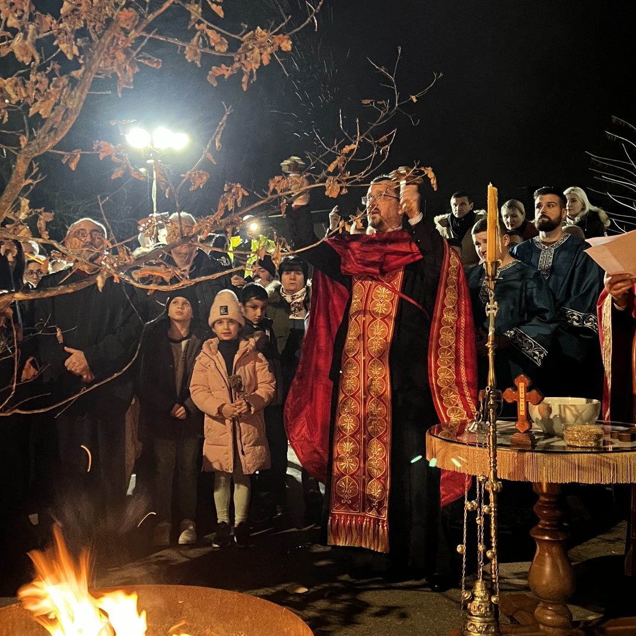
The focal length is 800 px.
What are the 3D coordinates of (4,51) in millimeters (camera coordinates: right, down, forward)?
(-1155, -981, 2904)

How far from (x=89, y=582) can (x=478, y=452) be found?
2644 millimetres

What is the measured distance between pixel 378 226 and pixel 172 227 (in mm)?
2462

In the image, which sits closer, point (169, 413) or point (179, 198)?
point (179, 198)

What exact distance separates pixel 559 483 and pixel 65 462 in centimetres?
318

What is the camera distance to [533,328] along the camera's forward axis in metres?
5.95

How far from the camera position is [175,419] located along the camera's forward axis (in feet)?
18.4

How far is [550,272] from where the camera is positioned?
614cm

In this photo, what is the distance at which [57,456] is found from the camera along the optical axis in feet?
17.4

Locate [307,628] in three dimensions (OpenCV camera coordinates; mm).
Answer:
(-37, 1094, 2869)

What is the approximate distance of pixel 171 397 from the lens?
5.61m

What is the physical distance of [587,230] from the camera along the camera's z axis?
7.83 m

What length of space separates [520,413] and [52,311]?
327 centimetres

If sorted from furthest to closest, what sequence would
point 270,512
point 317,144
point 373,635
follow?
point 317,144, point 270,512, point 373,635

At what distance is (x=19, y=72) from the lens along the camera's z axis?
3.10 m

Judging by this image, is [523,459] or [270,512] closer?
[523,459]

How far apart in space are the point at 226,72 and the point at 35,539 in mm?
3677

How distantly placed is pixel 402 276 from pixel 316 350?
0.76 m

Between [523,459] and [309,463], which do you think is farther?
[309,463]

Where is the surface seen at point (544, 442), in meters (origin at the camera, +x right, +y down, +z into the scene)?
(1.02, 0.56, 3.68)

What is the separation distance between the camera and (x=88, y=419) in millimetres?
5357

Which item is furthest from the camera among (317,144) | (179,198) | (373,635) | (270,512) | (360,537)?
(317,144)

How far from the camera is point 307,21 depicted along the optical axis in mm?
3116
